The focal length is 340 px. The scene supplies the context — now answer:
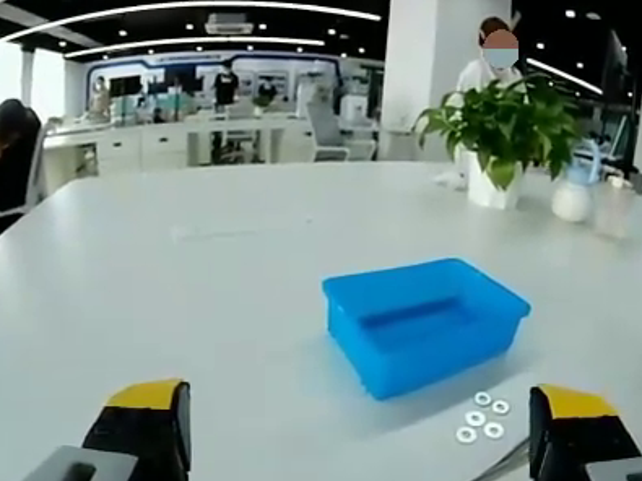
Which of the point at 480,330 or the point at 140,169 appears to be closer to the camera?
the point at 480,330

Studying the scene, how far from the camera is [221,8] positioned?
409.5cm

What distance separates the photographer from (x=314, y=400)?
9.98 inches

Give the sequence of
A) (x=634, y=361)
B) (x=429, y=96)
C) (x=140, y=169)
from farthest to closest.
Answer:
(x=429, y=96)
(x=140, y=169)
(x=634, y=361)

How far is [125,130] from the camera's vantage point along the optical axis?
217.4 cm

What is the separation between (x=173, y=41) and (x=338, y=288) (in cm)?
561.1

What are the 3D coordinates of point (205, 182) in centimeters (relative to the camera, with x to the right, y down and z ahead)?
(-31.3, -15.0, 87.9)

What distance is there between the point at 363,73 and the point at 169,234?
4913mm

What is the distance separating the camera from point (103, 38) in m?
4.125

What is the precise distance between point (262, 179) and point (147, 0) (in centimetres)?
463.4

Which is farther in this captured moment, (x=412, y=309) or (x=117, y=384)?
(x=412, y=309)

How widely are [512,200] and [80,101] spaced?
6313 mm

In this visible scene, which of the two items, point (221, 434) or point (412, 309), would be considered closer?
point (221, 434)

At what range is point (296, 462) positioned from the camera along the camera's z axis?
0.199 metres

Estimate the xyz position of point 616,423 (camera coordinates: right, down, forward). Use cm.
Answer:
(7.7, 5.2, 5.7)

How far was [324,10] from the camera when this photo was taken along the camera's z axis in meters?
4.099

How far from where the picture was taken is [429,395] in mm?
254

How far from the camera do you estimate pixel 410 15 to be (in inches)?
110.69

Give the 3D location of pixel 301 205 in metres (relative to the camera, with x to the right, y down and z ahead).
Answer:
(-0.041, -0.073, 0.717)

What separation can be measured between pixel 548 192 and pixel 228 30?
505.4 cm

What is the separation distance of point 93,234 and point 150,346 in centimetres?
35.9

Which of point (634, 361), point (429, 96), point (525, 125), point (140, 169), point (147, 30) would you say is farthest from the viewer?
point (147, 30)

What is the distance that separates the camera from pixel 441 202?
77.7 cm
